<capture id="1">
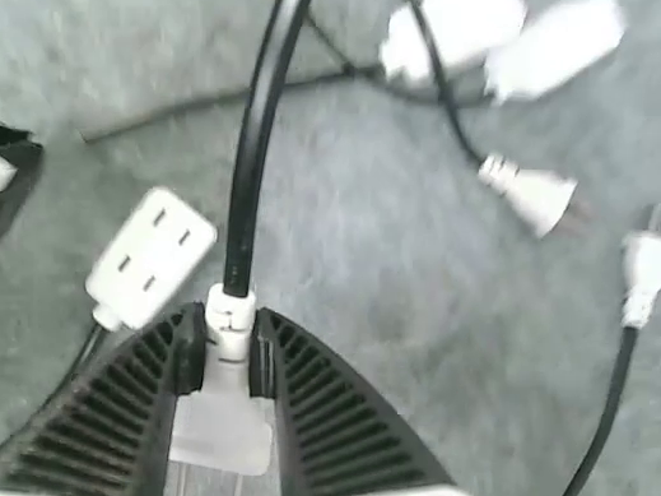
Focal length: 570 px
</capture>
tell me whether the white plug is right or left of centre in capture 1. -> left
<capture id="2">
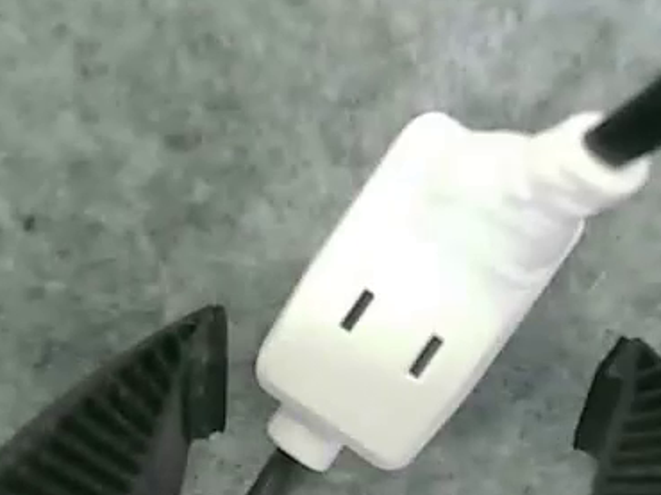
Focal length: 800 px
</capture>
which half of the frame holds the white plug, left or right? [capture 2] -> right
